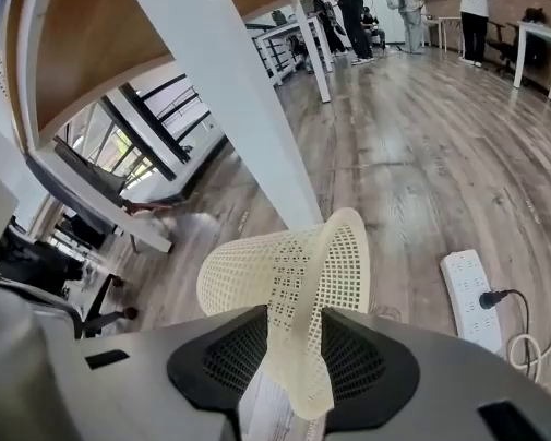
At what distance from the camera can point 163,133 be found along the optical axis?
852 millimetres

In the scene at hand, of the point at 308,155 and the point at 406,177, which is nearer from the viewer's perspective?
the point at 406,177

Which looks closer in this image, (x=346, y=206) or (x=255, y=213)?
(x=346, y=206)

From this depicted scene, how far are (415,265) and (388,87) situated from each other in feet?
4.256

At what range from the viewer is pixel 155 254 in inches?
29.17

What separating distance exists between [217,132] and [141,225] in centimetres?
91.6

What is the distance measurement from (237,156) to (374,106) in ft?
2.799

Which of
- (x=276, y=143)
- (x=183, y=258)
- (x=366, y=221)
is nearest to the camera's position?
(x=276, y=143)

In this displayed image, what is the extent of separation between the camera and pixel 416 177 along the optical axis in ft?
1.280

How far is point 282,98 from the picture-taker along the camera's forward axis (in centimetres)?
144.7

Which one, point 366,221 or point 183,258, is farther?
point 183,258

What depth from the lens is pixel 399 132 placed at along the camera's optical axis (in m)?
0.525

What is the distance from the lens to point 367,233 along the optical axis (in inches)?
14.69

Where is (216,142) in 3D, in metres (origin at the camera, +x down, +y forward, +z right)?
(-0.554, 1.087, -0.426)

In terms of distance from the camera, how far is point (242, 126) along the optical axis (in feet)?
0.455

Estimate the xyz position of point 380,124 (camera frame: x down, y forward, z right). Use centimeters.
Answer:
(-44.6, 60.1, 46.9)

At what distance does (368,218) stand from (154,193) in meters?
1.281

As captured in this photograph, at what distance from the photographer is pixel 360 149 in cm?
55.7

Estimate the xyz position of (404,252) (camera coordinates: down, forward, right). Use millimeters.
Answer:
(73, 305, 294)

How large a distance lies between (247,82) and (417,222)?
45.1 cm

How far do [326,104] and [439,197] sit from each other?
96.0cm

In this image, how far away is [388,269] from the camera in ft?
0.995

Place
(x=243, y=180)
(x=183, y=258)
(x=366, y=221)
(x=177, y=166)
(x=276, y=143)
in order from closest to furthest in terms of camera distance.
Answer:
(x=276, y=143), (x=366, y=221), (x=183, y=258), (x=243, y=180), (x=177, y=166)
